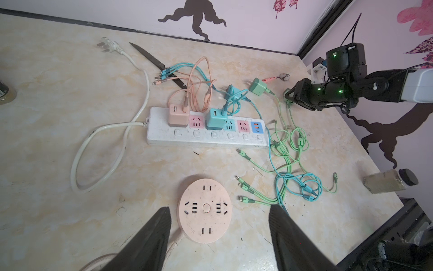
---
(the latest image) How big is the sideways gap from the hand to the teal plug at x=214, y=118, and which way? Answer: 0.7 cm left to line up with the teal plug at x=214, y=118.
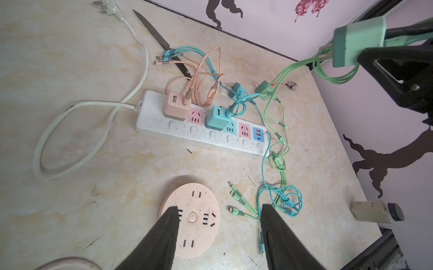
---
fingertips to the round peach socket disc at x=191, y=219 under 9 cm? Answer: No
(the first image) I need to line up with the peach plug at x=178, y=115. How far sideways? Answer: About 7.9 cm left.
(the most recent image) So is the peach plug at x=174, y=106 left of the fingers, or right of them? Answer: That's left.
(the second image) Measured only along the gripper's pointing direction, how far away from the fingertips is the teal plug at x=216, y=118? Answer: Around 20.3 cm to go.
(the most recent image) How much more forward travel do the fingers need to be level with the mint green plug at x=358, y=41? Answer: 13.4 cm forward.
